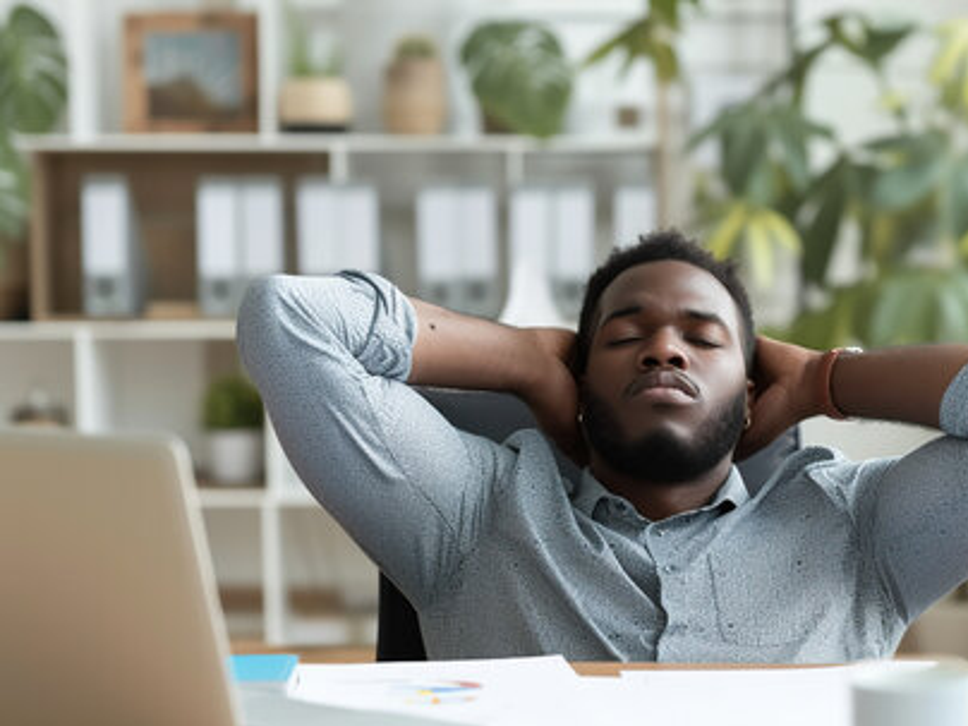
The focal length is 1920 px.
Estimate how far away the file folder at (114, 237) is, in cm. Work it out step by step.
Endpoints: (106, 174), (112, 317)
Real span ≈ 31.8 cm
Apparent span = sqrt((112 - 106)^2 + (317 - 174)^2) = 143 px
Distance from the camera = focal length * real span / apparent span = 1920 * 31.8 / 143 = 427.0 cm
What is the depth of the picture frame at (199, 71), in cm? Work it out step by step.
Endpoints: (122, 71), (257, 71)
Real span ≈ 30.9 cm
Apparent span = 257 - 122 = 135 px
Distance from the camera = focal length * real span / apparent span = 1920 * 30.9 / 135 = 439.5 cm
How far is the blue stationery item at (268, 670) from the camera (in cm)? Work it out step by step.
Endpoints: (230, 664), (298, 664)
Real span ≈ 5.1 cm
Apparent span = 298 - 230 = 68 px
Distance from the camera = focal length * real span / apparent span = 1920 * 5.1 / 68 = 144.0 cm
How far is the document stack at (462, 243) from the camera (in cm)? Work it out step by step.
Endpoints: (456, 185), (458, 311)
Real span ≈ 27.6 cm
Apparent span = sqrt((458 - 456)^2 + (311 - 185)^2) = 126 px
Distance from the camera = focal length * real span / apparent span = 1920 * 27.6 / 126 = 420.6 cm
